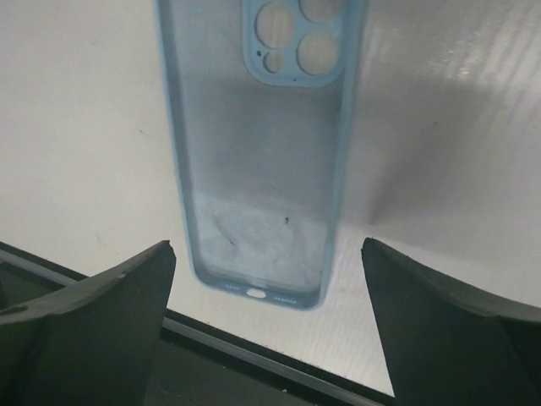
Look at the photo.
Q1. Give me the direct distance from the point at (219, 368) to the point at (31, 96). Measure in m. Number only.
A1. 0.224

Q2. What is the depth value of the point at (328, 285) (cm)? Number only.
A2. 18.3

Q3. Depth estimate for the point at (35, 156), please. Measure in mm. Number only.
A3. 219

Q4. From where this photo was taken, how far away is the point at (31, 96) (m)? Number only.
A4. 0.195

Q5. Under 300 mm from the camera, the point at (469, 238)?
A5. Yes

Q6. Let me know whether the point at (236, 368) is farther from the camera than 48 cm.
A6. No

